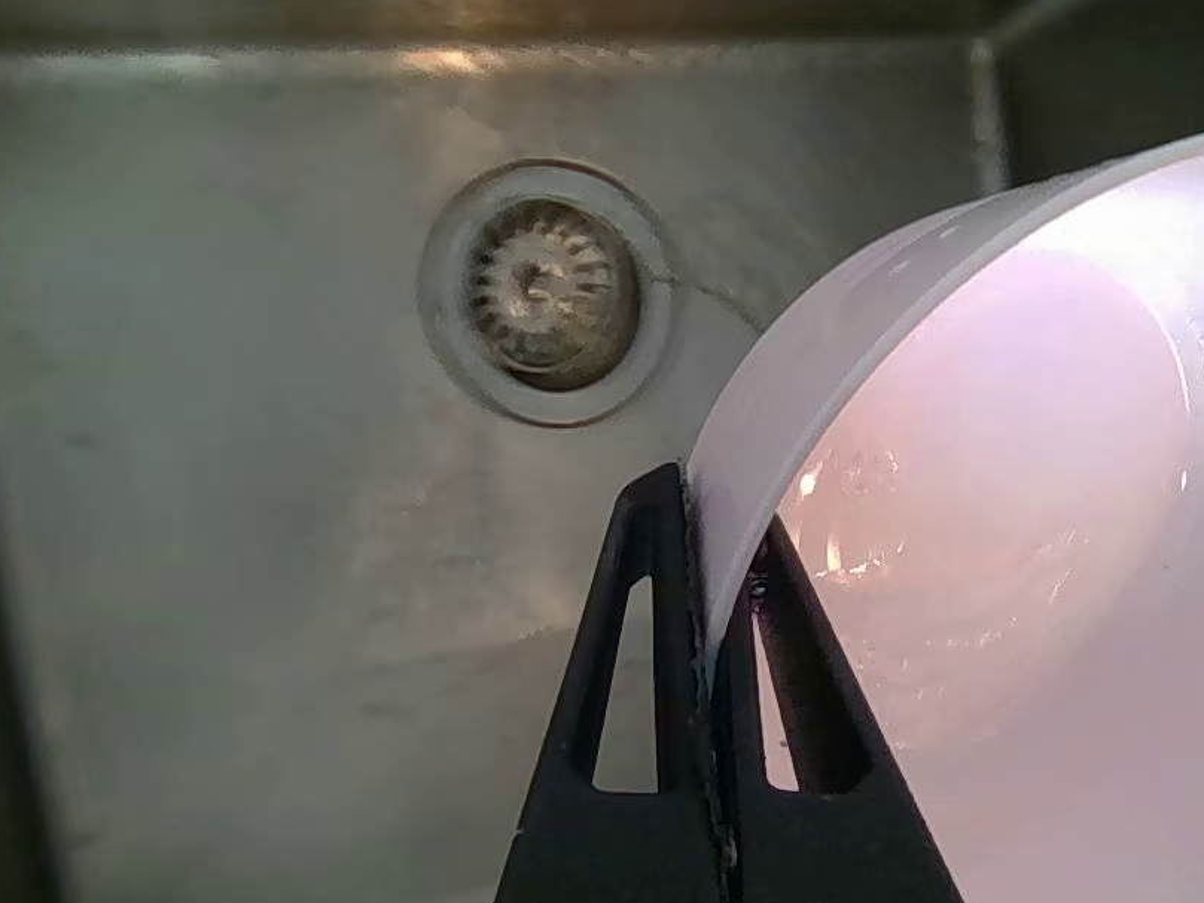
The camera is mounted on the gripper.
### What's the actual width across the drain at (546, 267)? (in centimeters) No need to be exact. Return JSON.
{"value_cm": 11}

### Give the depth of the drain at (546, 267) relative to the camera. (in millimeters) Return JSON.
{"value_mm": 435}

